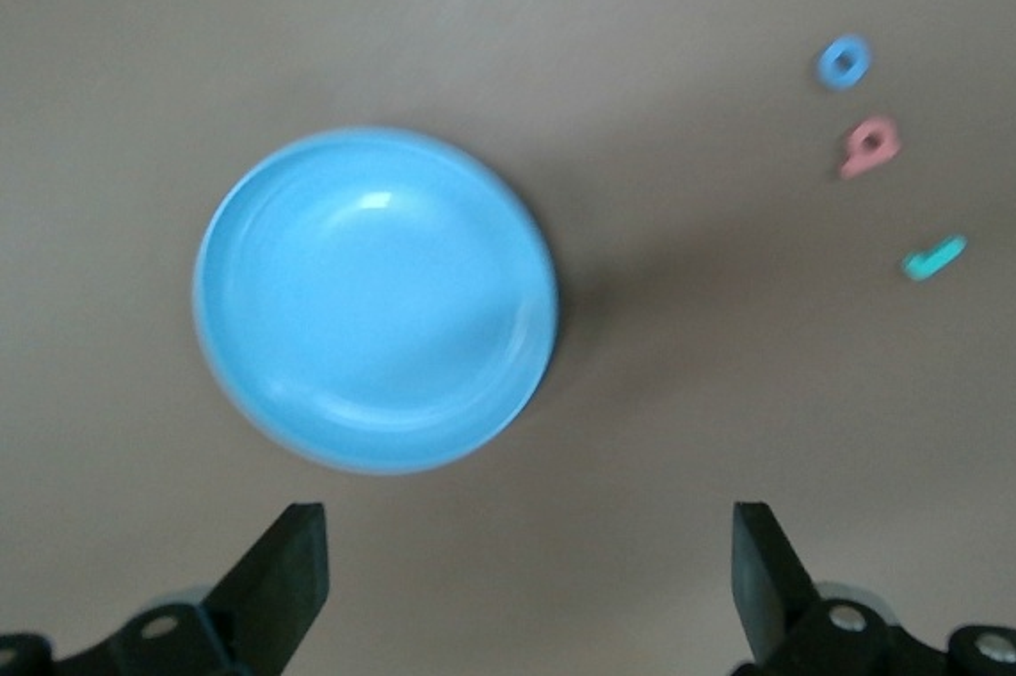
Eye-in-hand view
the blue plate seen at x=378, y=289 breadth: 0.20 meters.
